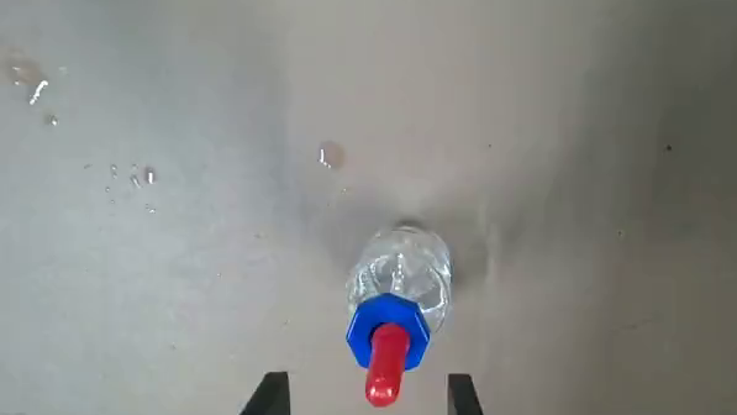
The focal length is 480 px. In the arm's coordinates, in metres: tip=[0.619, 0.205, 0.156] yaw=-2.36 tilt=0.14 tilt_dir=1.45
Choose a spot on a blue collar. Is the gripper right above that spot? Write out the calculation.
Blue collar: at (401, 309)
Going straight down, the gripper lands at: (382, 352)
Offset right in the image: about 0.005 m
Offset up in the image: about 0.009 m
Image right, in the arm's axes = (cos(yaw), sin(yaw)) = (cos(-2.36), sin(-2.36)) = (-0.710, -0.704)
Image up, in the arm's axes = (-sin(yaw), cos(yaw)) = (0.704, -0.710)
Move = offset right * image right + offset up * image up = 0.005 * (-0.710, -0.704) + 0.009 * (0.704, -0.710) = (0.003, -0.010) m
Goal = tip + move = (0.619, 0.205) + (0.003, -0.010) = (0.622, 0.195) m
Length of the move = sqrt(0.003^2 + (-0.010)^2) = 0.010 m
Lined up (within 0.02 m)? 0.010 < 0.02, so yes
